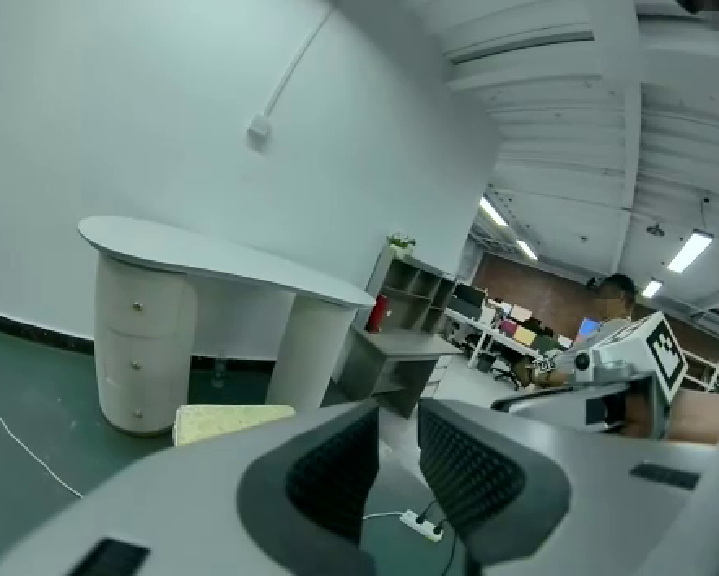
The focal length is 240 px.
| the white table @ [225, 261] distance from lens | 820 mm |
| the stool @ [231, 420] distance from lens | 605 mm |
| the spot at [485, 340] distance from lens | 3647 mm |
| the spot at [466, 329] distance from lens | 3924 mm |
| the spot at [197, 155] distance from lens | 970 mm |
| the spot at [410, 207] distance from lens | 1695 mm |
